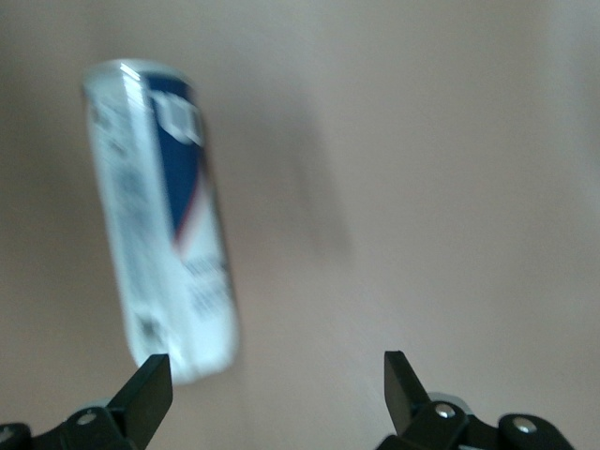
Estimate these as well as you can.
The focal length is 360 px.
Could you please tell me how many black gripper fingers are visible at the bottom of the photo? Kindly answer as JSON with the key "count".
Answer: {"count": 2}
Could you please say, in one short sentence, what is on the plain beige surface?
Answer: A white and blue can is on the beige surface.
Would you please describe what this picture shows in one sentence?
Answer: A blurry white and blue can is on a plain beige surface, with two black gripper fingers reaching in from the bottom edge.
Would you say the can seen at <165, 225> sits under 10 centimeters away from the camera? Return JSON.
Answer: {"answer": false}
